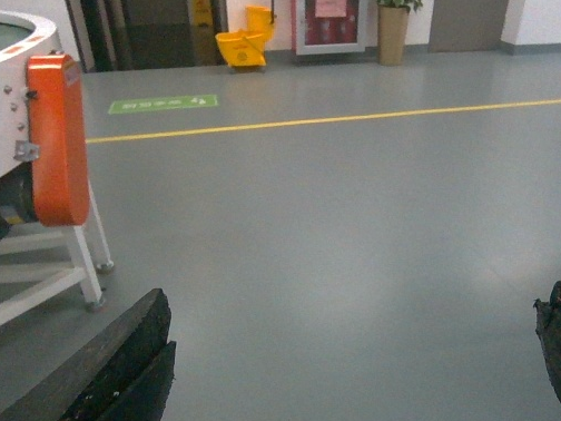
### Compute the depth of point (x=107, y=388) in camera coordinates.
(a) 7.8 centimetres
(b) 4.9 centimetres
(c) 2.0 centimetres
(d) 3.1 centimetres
(a) 7.8 centimetres

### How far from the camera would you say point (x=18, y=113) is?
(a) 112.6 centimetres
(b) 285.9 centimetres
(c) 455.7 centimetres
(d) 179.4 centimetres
(a) 112.6 centimetres

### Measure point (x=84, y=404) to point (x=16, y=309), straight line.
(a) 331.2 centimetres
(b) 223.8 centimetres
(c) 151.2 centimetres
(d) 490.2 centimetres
(c) 151.2 centimetres

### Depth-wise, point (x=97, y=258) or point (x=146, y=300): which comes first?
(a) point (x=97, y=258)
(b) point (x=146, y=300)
(b) point (x=146, y=300)

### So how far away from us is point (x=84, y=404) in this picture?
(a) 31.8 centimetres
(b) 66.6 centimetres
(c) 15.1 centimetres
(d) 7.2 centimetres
(d) 7.2 centimetres

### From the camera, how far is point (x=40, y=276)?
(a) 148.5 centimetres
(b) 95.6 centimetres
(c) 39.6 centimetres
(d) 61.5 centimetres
(a) 148.5 centimetres

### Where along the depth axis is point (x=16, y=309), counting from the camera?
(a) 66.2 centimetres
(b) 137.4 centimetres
(b) 137.4 centimetres

